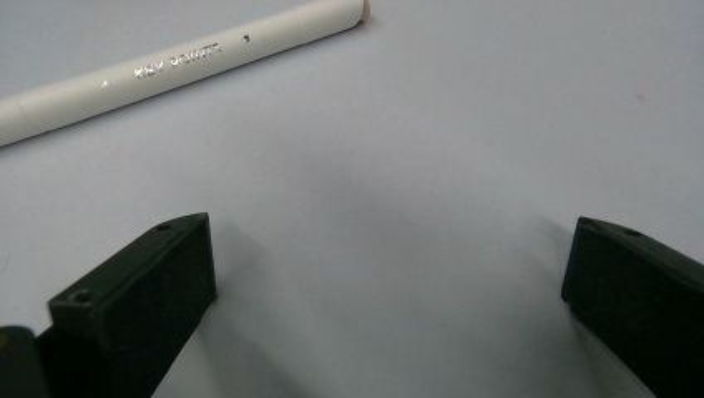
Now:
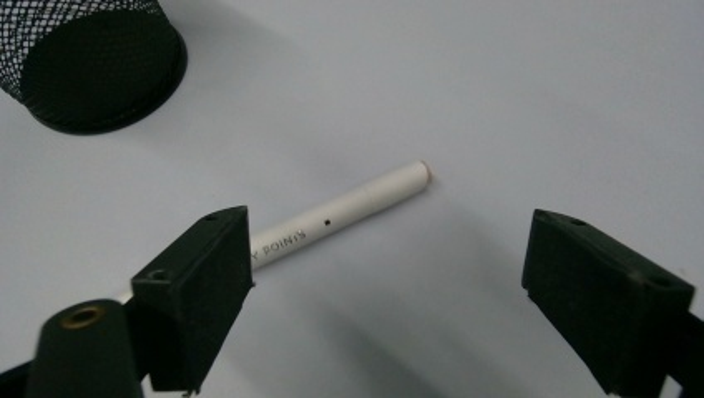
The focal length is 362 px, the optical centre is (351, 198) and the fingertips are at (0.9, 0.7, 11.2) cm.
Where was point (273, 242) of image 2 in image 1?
[183, 53]
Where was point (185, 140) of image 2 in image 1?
out of view
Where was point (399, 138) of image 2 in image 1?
out of view
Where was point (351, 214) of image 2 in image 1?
[276, 36]
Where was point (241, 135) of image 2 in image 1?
out of view
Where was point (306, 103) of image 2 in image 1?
out of view
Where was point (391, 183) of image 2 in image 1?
[322, 6]
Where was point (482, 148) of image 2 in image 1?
out of view
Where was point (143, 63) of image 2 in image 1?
out of view
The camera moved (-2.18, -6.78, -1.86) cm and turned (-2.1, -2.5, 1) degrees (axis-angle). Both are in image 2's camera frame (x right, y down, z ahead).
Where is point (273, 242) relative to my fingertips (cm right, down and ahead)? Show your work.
Same point in image 1: (183, 53)
Lens distortion: small
Corrected for the turn = (183, 53) rotated by (2.1, 2.5, -1) degrees = (197, 43)
Shift in y = 43 − 242 = -199 px
Pixels from centre = 43 − 198 = -155 px
Depth = (focal length × move down − pixels from centre × move ahead) ÷ shift = (362 × (-6.78) − (-155) × (-1.86)) ÷ (-199) = (-2454.36 − 288.3) ÷ (-199) = -2742.66 ÷ (-199) = 13.8 cm
Right of the camera = (x − centre x) × depth ÷ focal length = (273 − 351) × 13.8 ÷ 362 = -3.0 cm
Down from the camera = (y − centre y) × depth ÷ focal length = (242 − 198) × 13.8 ÷ 362 = 1.7 cm
From the fingertips = (right, down, depth) − fingertips = (-3.0, 1.7, 13.8) − (0.9, 0.7, 11.2) = (-3.9, 1.0, 2.6) cm
Between the fingers? no
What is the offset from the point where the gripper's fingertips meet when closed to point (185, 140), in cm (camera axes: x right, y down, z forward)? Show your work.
Same point in image 1: out of view, so can't triangulate
Estimated depth ≈ 17.2 cm
Right of the camera = (x − centre x) × depth ÷ focal length = (185 − 351) × 17.2 ÷ 362 = -7.9 cm
Down from the camera = (y − centre y) × depth ÷ focal length = (140 − 198) × 17.2 ÷ 362 = -2.8 cm
From the fingertips = (right, down, depth) − fingertips = (-7.9, -2.8, 17.2) − (0.9, 0.7, 11.2) = (-8.8, -3.5, 6.0) cm
Between the fingers? no
